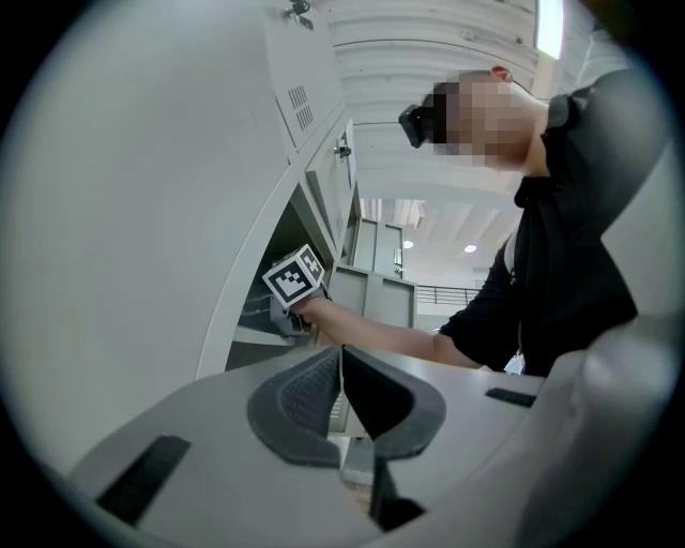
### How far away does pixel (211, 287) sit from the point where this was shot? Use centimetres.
~10.4 centimetres

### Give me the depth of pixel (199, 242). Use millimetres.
~89 millimetres

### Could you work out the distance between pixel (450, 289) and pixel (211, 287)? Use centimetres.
~664.1 centimetres

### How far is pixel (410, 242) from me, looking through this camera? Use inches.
~205.4 inches

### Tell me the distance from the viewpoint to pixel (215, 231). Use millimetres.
~102 millimetres

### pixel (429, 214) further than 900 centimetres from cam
no

